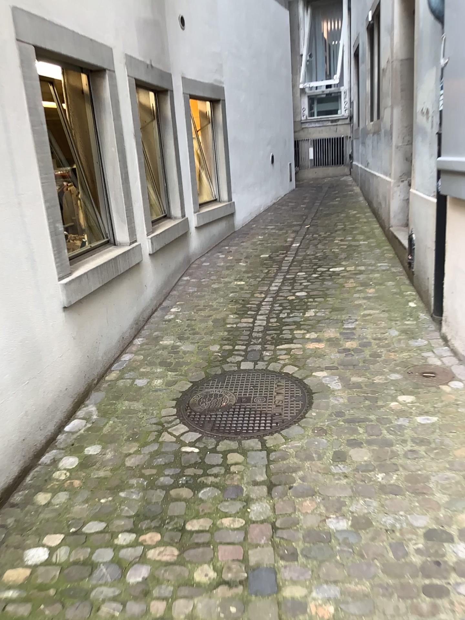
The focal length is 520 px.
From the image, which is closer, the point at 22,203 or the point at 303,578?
the point at 303,578

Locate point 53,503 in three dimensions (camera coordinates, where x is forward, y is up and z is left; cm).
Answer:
(220, -86, 76)

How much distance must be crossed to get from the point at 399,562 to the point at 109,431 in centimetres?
154

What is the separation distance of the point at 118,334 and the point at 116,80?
1.78 metres

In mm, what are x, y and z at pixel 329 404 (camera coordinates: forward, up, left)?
(2730, -536, -518)

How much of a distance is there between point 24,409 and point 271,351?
160 centimetres

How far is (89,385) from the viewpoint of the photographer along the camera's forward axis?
3.11m

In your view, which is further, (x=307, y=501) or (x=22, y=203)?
(x=22, y=203)

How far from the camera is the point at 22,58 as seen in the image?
243 cm

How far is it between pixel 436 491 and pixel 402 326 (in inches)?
64.9

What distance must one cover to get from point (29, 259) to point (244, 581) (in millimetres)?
1674

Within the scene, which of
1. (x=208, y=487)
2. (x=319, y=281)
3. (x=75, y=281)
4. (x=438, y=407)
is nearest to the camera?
(x=208, y=487)

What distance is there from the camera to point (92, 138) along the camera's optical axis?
3555 millimetres

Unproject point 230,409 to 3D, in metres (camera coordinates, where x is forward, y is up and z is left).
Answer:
(2.79, -0.57, 0.01)

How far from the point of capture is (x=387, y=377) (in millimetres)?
2922

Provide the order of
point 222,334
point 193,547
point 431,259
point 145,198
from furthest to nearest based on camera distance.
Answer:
point 145,198 → point 222,334 → point 431,259 → point 193,547

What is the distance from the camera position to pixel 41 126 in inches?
101

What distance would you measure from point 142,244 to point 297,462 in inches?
87.1

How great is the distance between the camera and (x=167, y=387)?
3059mm

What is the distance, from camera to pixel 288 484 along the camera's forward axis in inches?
85.2

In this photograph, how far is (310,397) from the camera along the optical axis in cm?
283

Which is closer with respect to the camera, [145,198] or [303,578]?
[303,578]

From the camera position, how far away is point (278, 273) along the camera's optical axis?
4895 millimetres
